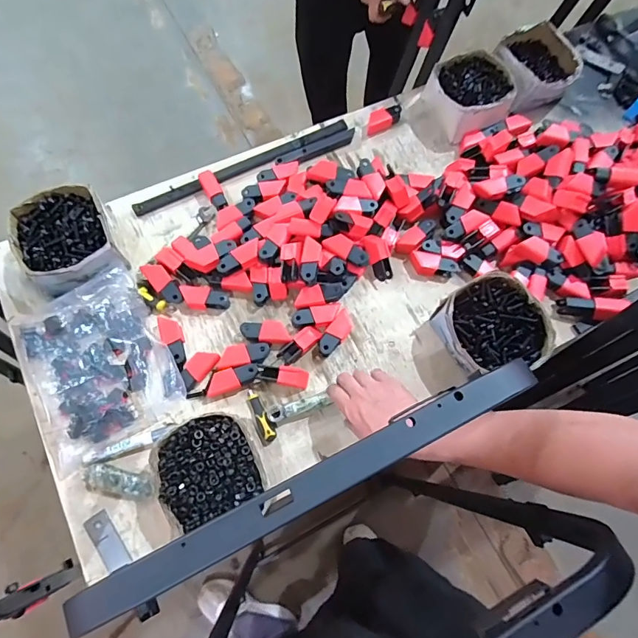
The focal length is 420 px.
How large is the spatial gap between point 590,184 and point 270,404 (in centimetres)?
66.0

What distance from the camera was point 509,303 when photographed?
0.664 m

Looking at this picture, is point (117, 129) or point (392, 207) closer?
point (392, 207)

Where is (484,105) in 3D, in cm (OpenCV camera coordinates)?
(32.2, -41.7, 81.2)

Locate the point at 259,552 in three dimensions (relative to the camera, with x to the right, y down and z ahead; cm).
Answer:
(-18.0, 70.1, 124.9)

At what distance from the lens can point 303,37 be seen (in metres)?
1.217

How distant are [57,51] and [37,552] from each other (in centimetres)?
196.3

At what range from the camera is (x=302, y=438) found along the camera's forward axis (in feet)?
2.149

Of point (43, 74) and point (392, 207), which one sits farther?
point (43, 74)

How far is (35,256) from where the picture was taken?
64.7cm

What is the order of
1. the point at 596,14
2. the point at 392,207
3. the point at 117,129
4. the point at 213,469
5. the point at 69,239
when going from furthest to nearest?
the point at 117,129 > the point at 596,14 > the point at 392,207 > the point at 69,239 > the point at 213,469

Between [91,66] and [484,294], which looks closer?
[484,294]

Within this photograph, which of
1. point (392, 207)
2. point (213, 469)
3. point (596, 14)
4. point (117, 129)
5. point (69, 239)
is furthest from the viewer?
point (117, 129)

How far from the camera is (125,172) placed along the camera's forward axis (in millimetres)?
1681

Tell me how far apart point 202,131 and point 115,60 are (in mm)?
525

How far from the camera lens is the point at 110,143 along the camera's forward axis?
172.1cm

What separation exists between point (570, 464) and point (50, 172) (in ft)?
6.395

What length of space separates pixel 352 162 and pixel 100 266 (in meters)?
0.501

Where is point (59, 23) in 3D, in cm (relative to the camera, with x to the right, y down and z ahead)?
(-114.2, -130.2, 181.9)

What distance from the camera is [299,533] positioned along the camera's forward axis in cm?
127.7

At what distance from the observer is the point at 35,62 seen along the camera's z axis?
1.757 m

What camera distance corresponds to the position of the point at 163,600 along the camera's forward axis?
1.191 m

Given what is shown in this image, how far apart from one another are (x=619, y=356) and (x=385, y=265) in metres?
0.401
